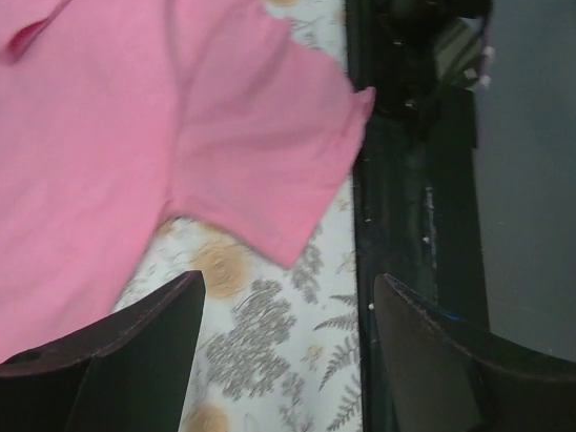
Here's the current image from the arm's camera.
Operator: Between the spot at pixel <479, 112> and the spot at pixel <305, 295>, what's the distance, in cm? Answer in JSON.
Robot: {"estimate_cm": 27.1}
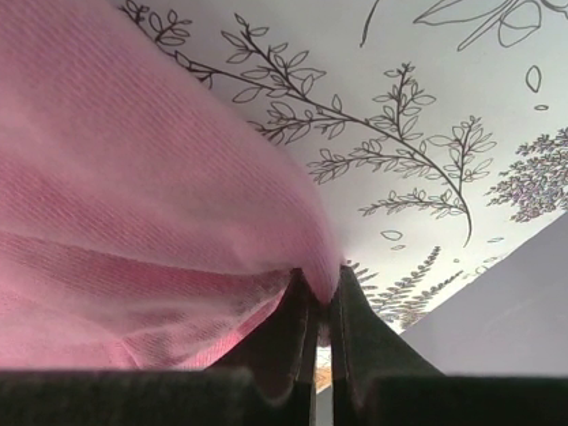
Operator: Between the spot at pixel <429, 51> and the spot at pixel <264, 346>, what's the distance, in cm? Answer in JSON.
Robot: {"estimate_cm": 5.9}
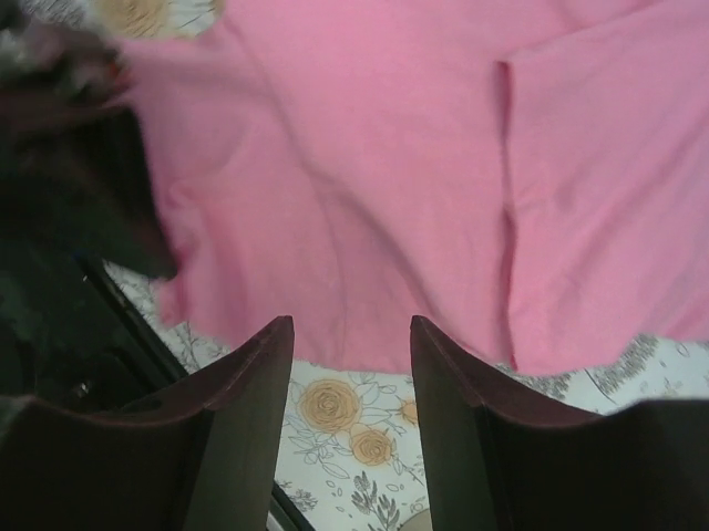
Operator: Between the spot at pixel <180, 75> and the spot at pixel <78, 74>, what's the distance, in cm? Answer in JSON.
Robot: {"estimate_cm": 10.8}
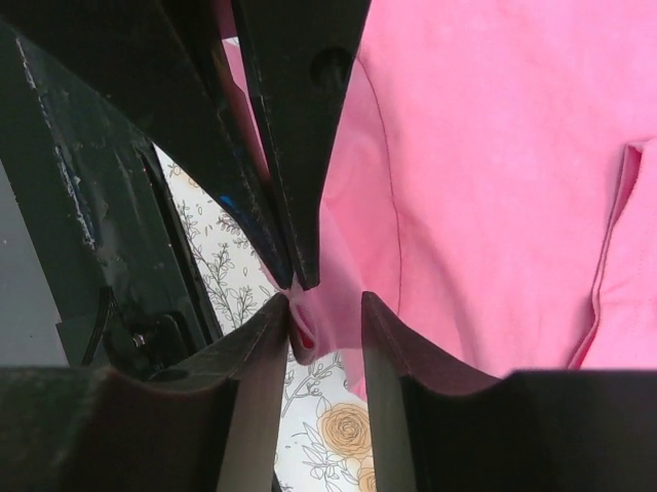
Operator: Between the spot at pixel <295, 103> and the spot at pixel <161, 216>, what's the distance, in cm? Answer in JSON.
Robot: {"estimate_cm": 23.0}
